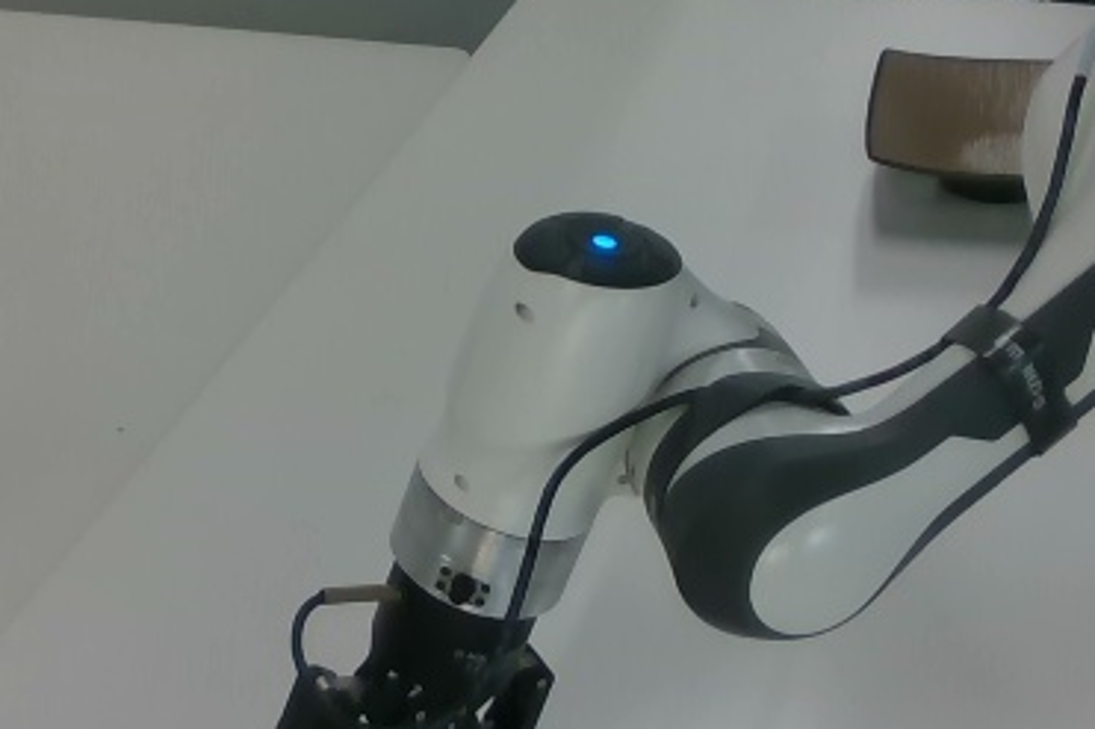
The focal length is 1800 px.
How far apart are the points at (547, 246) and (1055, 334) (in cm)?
20.9
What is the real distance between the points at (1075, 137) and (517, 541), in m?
0.292
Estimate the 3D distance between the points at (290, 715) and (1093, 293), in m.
0.413
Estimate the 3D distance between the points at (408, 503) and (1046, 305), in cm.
28.9
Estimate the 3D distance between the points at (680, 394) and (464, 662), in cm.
16.5
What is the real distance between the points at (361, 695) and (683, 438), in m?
0.211
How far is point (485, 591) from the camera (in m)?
0.811
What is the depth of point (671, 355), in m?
0.784
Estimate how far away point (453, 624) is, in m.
0.830
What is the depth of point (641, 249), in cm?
76.1
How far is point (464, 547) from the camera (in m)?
0.802
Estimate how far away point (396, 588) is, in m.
0.849
